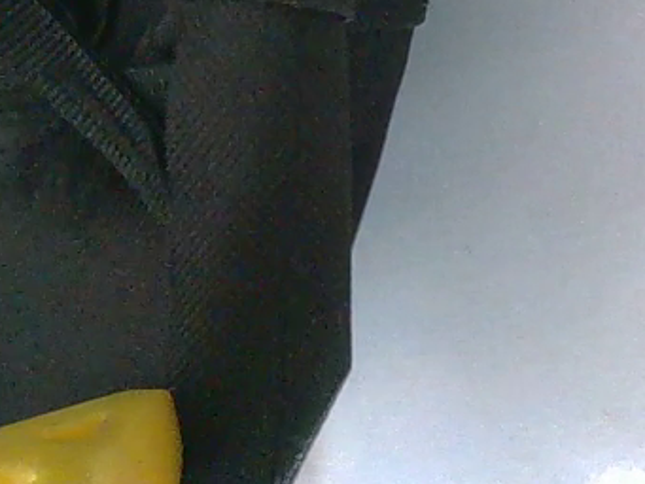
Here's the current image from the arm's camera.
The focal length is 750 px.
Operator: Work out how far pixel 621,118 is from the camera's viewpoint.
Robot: Roughly 14.0 cm.
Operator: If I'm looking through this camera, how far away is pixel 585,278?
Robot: Roughly 15.8 cm.
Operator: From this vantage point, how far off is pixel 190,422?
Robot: Roughly 10.1 cm.
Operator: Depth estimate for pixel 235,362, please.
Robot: Roughly 9.9 cm.
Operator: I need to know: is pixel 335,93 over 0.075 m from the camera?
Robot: Yes.
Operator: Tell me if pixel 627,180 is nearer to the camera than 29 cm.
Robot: Yes.
